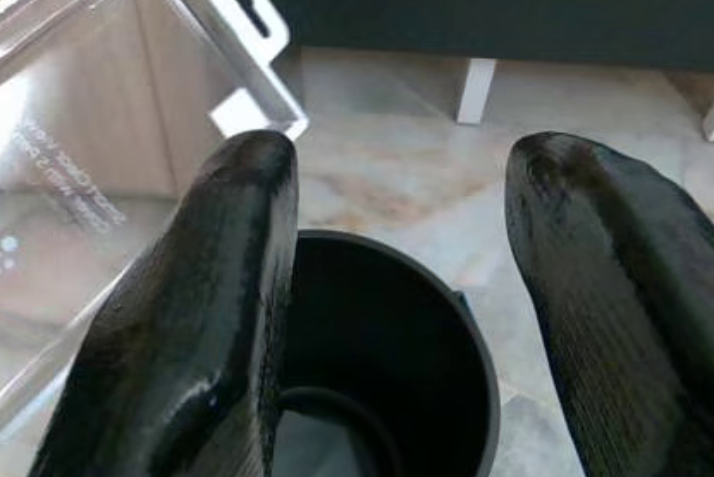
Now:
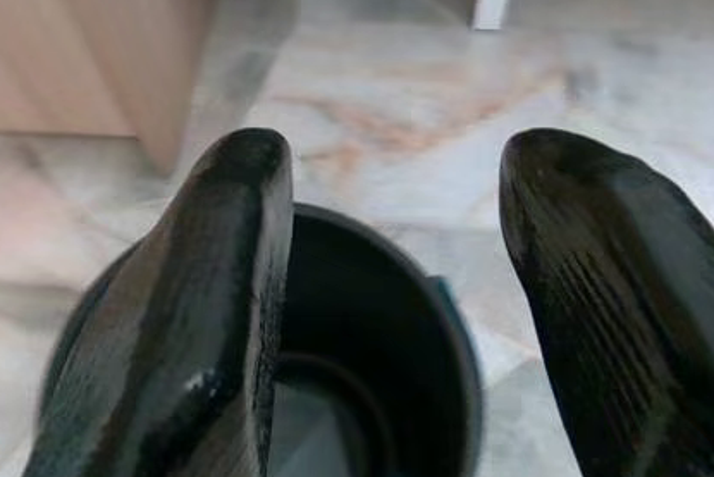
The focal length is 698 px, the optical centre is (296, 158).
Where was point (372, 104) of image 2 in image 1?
[372, 180]
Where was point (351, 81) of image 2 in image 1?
[354, 161]
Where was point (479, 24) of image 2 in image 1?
[462, 119]
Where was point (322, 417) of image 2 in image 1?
[338, 443]
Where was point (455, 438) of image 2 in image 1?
[474, 421]
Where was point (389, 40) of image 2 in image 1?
[386, 128]
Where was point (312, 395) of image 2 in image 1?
[329, 422]
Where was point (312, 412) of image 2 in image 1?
[328, 439]
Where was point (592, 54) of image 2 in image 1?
hidden
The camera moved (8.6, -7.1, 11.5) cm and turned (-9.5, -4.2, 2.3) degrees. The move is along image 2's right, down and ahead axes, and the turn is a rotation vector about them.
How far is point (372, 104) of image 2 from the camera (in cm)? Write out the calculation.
Same point in image 1: (372, 180)
Lens distortion: small
Corrected for the turn = (372, 180) rotated by (9.5, 4.2, -2.3) degrees = (424, 59)
Shift in x = 424 - 372 = 52 px
Pixels from centre = 424 - 296 = 128 px
Depth = (focal length * move right - pixels from centre * move ahead) / shift = (698 * 8.6 - 128 * 11.5) / 52 = (6002.8 - 1472) / 52 = 4530.8 / 52 = 87.1 cm
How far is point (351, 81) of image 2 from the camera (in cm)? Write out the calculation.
Same point in image 1: (354, 161)
Lens distortion: small
Corrected for the turn = (354, 161) rotated by (9.5, 4.2, -2.3) degrees = (405, 40)
Shift in x = 405 - 351 = 54 px
Pixels from centre = 405 - 296 = 109 px
Depth = (focal length * move right - pixels from centre * move ahead) / shift = (698 * 8.6 - 109 * 11.5) / 54 = (6002.8 - 1253.5) / 54 = 4749.3 / 54 = 88.0 cm
